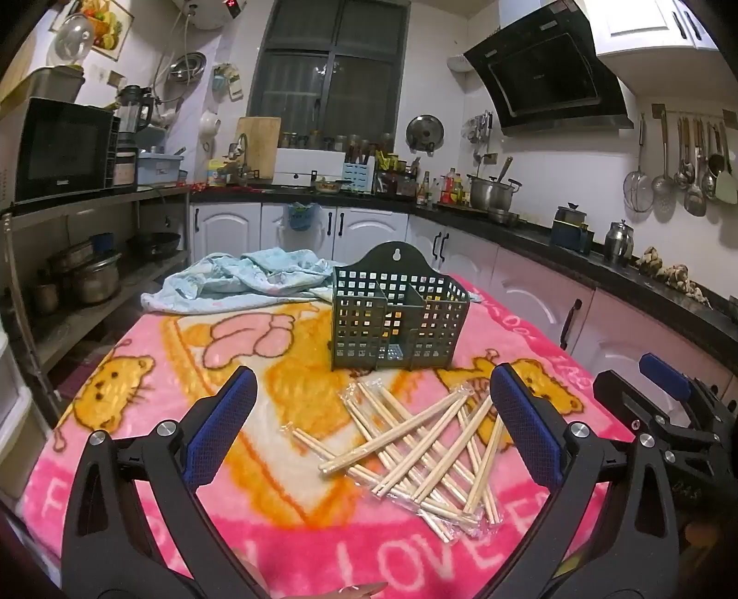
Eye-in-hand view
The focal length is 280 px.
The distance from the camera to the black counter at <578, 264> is 0.502 m.
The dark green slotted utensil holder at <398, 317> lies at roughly 0.364 m from the camera.
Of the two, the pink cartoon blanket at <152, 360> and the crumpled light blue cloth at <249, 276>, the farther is the crumpled light blue cloth.
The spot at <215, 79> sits 1.289 m from the camera.
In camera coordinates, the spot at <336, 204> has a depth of 1.473 m.
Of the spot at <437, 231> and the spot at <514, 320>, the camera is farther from the spot at <437, 231>.
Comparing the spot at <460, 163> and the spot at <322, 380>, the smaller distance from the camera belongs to the spot at <322, 380>.
